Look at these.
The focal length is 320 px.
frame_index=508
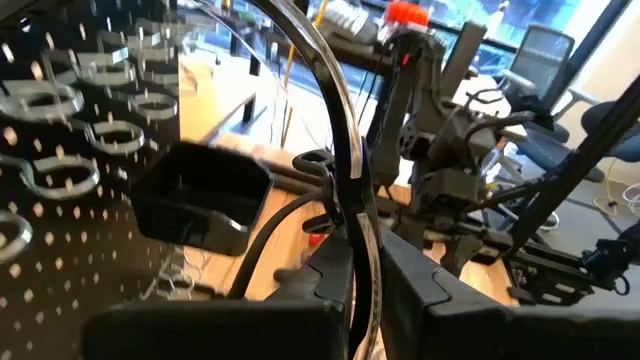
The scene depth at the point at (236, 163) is 337 mm.
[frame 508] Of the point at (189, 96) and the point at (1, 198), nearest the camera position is the point at (1, 198).
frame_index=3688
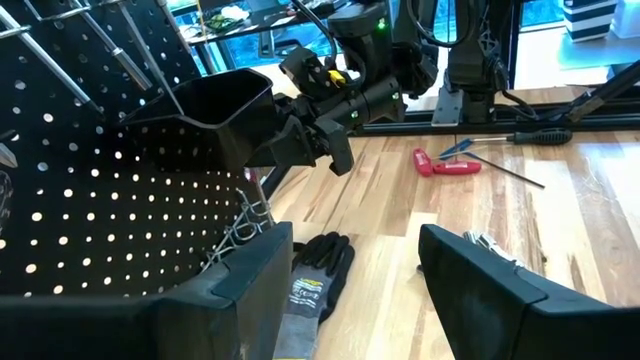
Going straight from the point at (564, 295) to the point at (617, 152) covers 593 mm.
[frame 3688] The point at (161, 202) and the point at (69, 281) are 100 mm apart.
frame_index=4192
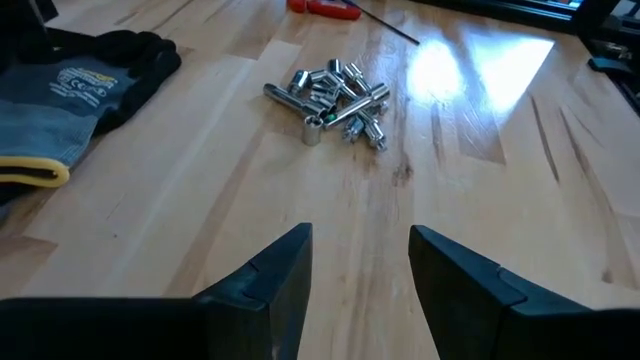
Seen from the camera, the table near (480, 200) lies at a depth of 263 mm.
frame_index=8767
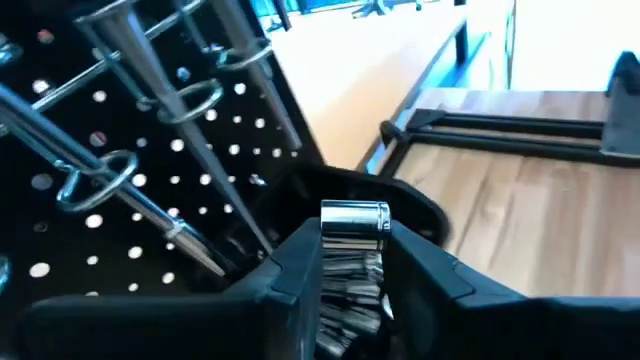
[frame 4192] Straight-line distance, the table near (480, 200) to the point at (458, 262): 212 mm.
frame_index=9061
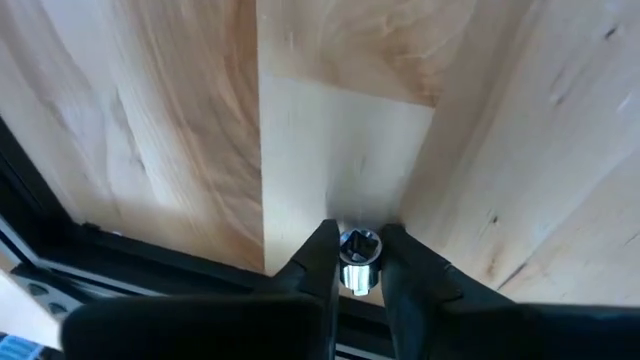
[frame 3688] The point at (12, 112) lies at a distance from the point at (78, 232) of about 97 mm.
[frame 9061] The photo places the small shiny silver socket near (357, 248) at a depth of 99 mm.
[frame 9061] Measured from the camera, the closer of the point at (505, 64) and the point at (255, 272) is the point at (505, 64).
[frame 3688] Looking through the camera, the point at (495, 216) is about 457 mm away.
